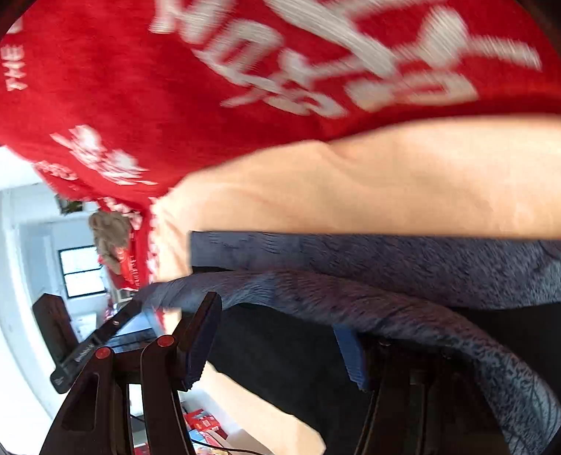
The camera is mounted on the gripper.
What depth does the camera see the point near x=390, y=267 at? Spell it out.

Twelve centimetres

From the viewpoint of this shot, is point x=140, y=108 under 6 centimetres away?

No

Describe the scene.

A black gripper reaches over a pale orange-tan surface where dark grey and black fabric is spread out. Red material with white writing lies across the top. A bright room with a window shows at the left.

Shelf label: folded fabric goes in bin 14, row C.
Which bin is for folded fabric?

Bin 14

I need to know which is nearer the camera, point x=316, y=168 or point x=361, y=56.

Point x=361, y=56

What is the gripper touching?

Dark grey and black fabric

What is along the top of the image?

Red fabric with white lettering

